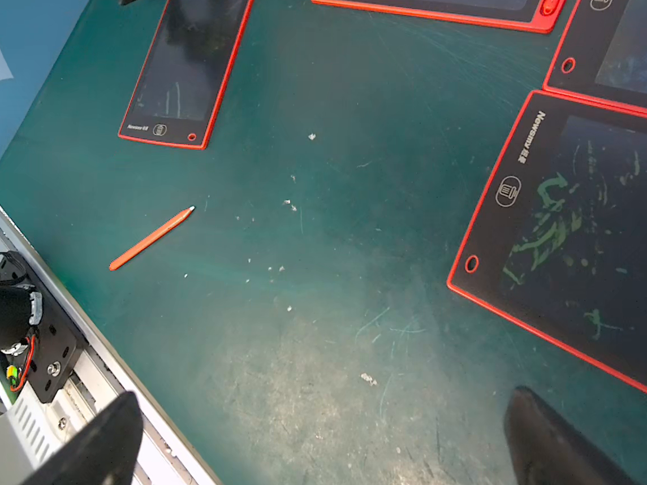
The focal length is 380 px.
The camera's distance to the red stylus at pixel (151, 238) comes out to 40 cm.
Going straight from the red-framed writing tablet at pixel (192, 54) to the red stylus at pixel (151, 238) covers 21 cm.
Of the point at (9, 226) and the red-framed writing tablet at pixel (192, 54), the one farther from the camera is the point at (9, 226).
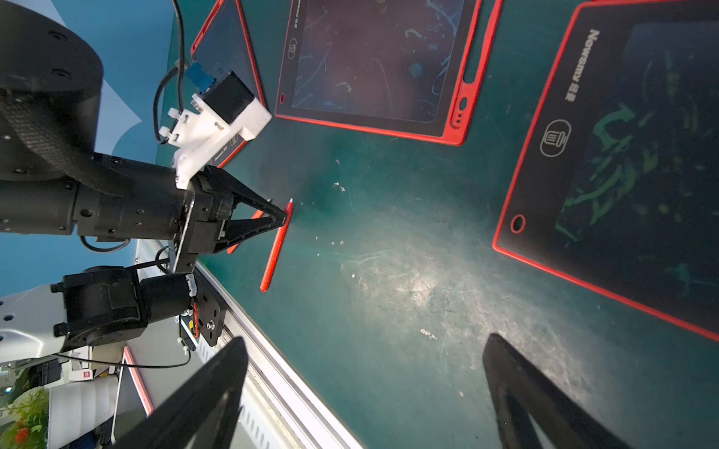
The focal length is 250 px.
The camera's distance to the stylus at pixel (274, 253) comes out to 30 cm.
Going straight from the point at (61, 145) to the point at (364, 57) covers 22 cm.
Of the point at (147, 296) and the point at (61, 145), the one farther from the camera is the point at (147, 296).
